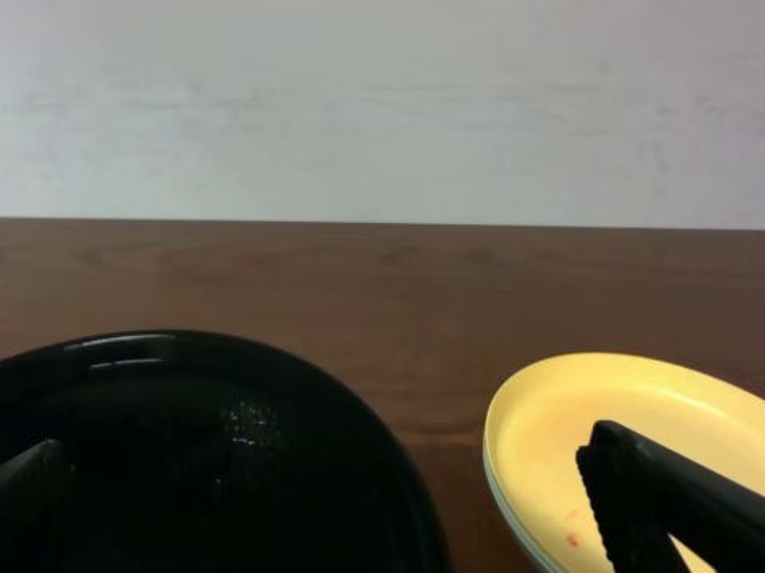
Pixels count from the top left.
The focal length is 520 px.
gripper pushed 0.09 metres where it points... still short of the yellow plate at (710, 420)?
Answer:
Yes
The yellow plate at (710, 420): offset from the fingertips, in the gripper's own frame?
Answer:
24.3 centimetres right, then 13.7 centimetres down, then 18.3 centimetres forward
